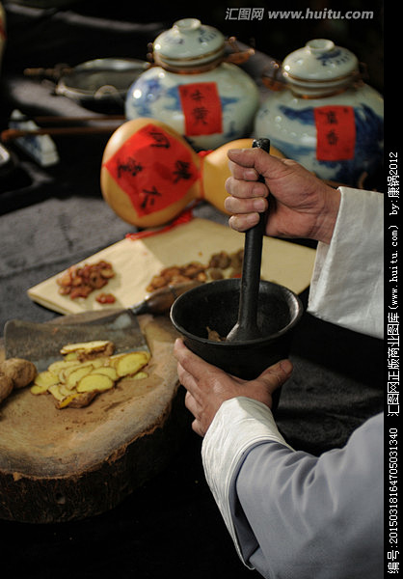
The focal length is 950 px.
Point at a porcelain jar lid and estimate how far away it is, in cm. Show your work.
Location: (320, 68)
Edge pixels: (282, 70), (358, 64)
Size in the image = sqrt((358 - 282)^2 + (70 - 64)^2) = 76 px
Actual size: about 10.4 cm
Distance from the camera = focal length * actual size / size in the image = 950 * 10.4 / 76 = 130.0 cm
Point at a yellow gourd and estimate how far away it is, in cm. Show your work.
Location: (162, 172)
Edge pixels: (100, 176), (282, 156)
Size in the image = sqrt((282 - 100)^2 + (176 - 156)^2) = 183 px
Actual size: about 25.6 cm
Distance from the camera = focal length * actual size / size in the image = 950 * 25.6 / 183 = 132.9 cm
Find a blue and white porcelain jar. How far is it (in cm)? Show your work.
Location: (326, 114)
Edge pixels: (295, 50), (357, 183)
Size in the image = sqrt((357 - 295)^2 + (183 - 50)^2) = 147 px
Actual size: about 20.6 cm
Distance from the camera = focal length * actual size / size in the image = 950 * 20.6 / 147 = 133.1 cm
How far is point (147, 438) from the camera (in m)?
0.976
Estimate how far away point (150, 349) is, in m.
1.076
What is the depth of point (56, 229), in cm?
142.7
